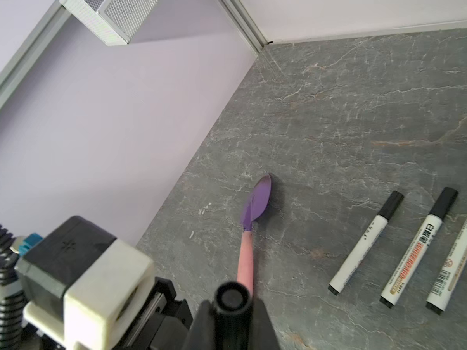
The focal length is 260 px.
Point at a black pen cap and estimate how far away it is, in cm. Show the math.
Pixel: (443, 202)
Opposite edges: (436, 216), (452, 188)
Span in pixels = sqrt((452 - 436)^2 + (216 - 188)^2) = 32 px
Physical span: about 3.3 cm
Distance from the camera = focal length * physical span / span in pixels = 260 * 3.3 / 32 = 26.8 cm
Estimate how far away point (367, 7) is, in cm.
45.0
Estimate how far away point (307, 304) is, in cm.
32.8
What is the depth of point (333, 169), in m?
0.391
